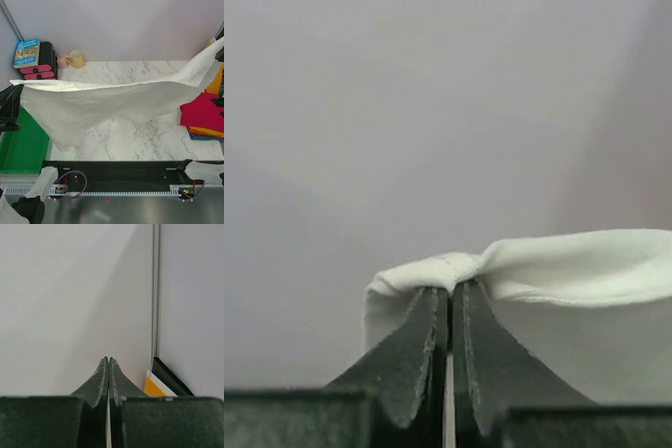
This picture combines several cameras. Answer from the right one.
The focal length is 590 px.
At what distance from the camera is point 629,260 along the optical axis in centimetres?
17.5

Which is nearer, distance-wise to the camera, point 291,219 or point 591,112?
point 291,219

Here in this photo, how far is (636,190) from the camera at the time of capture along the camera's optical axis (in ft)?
3.440

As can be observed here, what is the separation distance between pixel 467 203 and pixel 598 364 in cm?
76.1

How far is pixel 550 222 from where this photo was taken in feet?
3.296

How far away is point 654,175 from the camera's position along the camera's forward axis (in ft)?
3.452

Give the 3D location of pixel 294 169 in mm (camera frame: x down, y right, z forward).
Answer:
(-75, -212, 819)

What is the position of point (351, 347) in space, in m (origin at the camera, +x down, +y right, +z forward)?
(0.197, -0.154, 0.951)

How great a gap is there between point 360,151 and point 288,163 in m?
0.102

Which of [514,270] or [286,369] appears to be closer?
[514,270]

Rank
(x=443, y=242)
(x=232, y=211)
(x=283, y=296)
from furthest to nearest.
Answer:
(x=443, y=242) → (x=283, y=296) → (x=232, y=211)

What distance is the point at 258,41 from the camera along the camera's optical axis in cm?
74.5

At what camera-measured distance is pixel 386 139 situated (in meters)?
0.851

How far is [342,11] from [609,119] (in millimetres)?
469

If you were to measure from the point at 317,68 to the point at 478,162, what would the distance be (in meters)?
0.281

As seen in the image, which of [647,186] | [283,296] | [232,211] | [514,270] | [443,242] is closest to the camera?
[514,270]

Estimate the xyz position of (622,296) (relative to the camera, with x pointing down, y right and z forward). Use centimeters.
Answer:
(2.0, 4.9, 16.6)

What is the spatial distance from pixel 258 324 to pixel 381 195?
26.5 cm

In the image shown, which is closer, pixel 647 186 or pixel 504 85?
pixel 504 85

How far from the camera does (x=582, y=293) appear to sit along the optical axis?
164 mm

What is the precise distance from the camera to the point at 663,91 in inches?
39.19

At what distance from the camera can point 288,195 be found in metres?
0.829

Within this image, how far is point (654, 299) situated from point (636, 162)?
2.987ft
